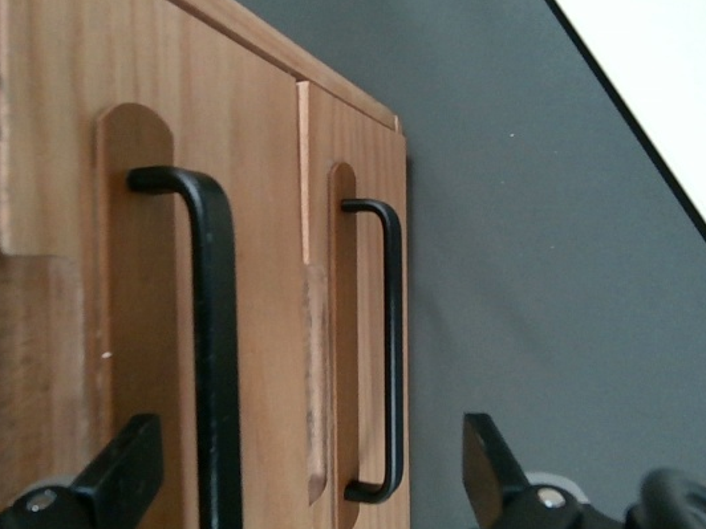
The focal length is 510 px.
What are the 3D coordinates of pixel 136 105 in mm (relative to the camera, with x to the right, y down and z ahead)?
(-69, -51, 158)

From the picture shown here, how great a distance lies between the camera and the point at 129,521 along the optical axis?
0.122 m

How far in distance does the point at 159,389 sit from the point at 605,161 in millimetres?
317

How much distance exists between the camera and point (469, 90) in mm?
383

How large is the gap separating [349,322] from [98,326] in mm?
172

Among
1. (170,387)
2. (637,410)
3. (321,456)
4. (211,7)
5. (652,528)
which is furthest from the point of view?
(637,410)

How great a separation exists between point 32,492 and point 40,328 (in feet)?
0.147

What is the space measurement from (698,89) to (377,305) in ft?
0.803

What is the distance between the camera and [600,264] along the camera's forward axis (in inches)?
13.84

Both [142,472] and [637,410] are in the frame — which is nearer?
[142,472]

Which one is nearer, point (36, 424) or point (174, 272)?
point (36, 424)

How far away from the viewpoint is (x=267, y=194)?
233 millimetres

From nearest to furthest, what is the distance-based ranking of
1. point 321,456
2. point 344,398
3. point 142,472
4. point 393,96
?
point 142,472 → point 321,456 → point 344,398 → point 393,96

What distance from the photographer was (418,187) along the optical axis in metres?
0.403

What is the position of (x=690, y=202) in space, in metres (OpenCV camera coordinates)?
(0.215, -0.040, 0.327)

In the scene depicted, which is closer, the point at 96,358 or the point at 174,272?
the point at 96,358

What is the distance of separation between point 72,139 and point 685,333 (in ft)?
1.178

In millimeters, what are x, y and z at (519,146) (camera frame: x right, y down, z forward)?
(120, -86, 370)

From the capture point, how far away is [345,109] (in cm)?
30.6

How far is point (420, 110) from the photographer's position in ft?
1.309

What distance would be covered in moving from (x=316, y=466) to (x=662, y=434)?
0.234 metres

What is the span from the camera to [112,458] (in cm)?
11.7

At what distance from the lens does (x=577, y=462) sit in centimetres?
36.2
